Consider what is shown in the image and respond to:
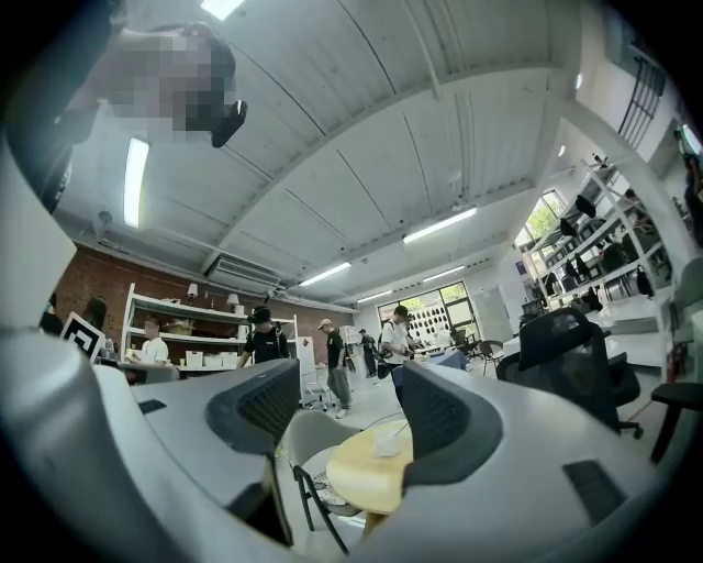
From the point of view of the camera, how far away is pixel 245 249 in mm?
2642

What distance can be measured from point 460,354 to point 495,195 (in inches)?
103.87

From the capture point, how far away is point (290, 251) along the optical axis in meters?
2.978

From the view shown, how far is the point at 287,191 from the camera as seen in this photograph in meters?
1.802

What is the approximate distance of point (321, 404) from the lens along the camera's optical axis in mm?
2826

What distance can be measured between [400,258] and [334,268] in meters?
1.749

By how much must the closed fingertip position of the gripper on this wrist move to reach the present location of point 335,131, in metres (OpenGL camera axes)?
(-0.129, 1.375, -1.093)

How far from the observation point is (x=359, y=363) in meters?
5.147

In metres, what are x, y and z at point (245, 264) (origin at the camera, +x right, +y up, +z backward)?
(-1.951, 0.253, -2.765)

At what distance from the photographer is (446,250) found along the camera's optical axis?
3806 millimetres

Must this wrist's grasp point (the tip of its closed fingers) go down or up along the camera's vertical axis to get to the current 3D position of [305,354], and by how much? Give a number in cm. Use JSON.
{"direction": "down", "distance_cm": 170.1}

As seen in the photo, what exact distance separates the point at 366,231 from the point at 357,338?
4.596m

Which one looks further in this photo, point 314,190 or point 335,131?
point 314,190

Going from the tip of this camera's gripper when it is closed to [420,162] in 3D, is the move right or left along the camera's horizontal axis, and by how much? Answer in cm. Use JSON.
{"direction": "right", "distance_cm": 83.1}

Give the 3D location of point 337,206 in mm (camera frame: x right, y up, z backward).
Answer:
(-178, 991, -2166)

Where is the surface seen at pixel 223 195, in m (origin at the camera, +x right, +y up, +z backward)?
(-1.543, 1.007, -1.592)

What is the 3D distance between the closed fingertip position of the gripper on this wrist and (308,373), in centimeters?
398.2

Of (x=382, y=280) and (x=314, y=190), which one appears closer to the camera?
(x=314, y=190)

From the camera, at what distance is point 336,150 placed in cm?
143.0

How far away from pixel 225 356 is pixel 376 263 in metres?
3.534

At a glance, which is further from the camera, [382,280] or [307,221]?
[382,280]

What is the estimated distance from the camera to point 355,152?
1.487 m

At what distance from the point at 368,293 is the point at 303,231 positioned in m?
3.370

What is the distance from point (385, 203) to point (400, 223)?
1.971ft

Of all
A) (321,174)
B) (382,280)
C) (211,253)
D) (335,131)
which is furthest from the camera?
(382,280)

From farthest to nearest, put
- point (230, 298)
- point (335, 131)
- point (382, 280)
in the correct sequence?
1. point (382, 280)
2. point (230, 298)
3. point (335, 131)

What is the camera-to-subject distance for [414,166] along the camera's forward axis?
1.701m
